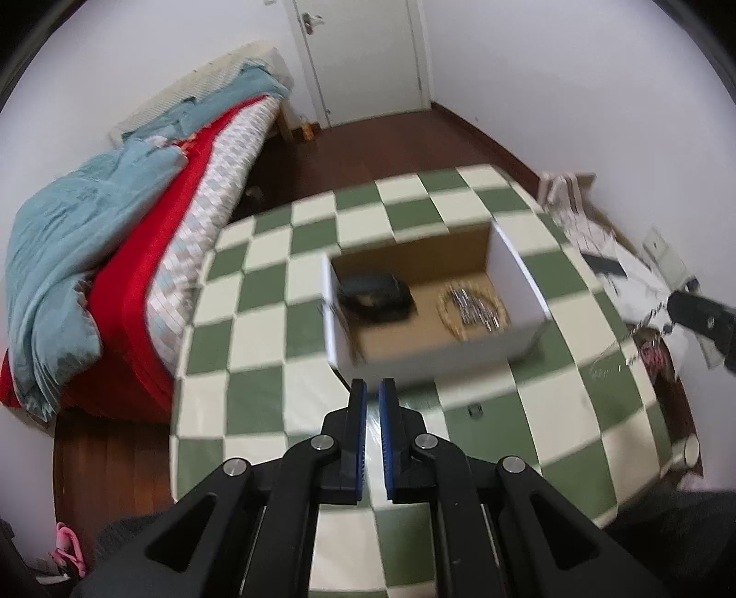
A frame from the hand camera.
**Question:** Measure the straight-line distance from the surface at (364, 178) to the surface at (455, 89). Report lengths in centimetres. Just the number.
**Answer:** 103.5

**Question:** Where in the image do you see the bed, and how far from the camera (in centimetres)?
**Answer:** (138, 239), 45.9 centimeters

**Question:** Does this frame include the open white cardboard box? Reply YES or NO.
**Answer:** YES

